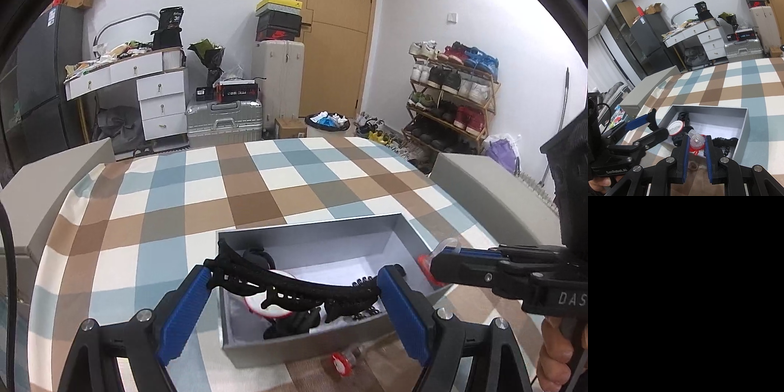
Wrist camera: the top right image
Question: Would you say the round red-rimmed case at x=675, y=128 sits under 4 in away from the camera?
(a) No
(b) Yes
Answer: a

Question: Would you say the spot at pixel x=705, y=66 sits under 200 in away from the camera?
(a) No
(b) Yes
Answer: b

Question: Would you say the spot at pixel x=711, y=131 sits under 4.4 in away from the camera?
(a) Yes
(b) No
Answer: b

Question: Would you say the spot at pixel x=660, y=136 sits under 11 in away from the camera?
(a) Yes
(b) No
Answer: a

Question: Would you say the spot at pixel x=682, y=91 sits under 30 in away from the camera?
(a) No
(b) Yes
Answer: b

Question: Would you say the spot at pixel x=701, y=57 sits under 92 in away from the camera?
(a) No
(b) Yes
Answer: b

